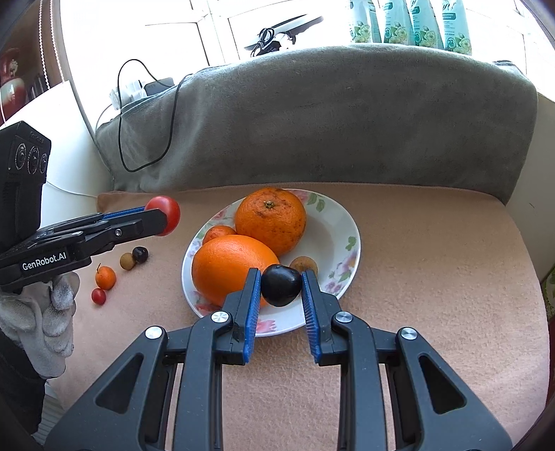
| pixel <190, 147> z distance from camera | 11.2 in. |
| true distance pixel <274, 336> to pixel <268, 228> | 3.8 in. |
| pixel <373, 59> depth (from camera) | 6.1 in. |
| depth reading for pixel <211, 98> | 9.0 in. |
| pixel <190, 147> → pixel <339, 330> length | 11.7 in. |
